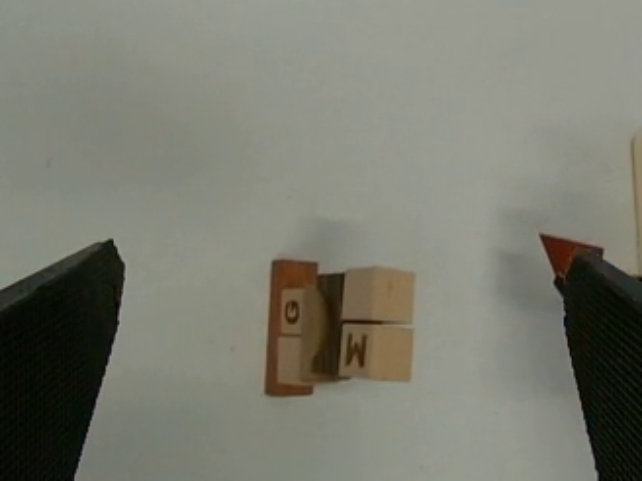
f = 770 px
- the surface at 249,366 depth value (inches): 20.4
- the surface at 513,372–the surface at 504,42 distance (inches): 11.6
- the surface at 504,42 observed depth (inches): 26.9
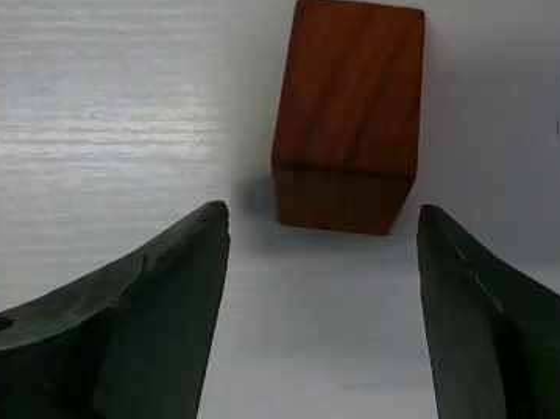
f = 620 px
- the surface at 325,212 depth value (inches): 5.7
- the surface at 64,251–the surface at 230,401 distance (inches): 2.6
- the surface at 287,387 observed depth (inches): 7.4
